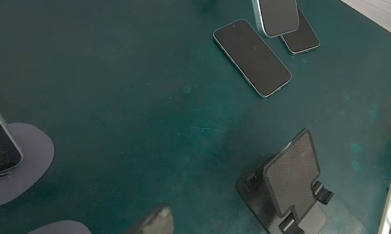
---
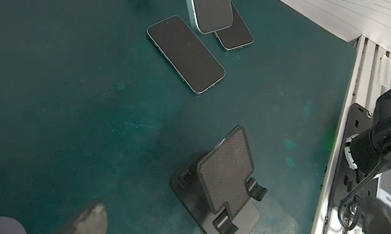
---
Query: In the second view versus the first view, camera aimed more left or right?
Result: Right
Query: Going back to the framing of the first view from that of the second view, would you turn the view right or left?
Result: Left
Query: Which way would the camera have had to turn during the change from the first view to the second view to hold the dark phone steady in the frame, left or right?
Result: Left
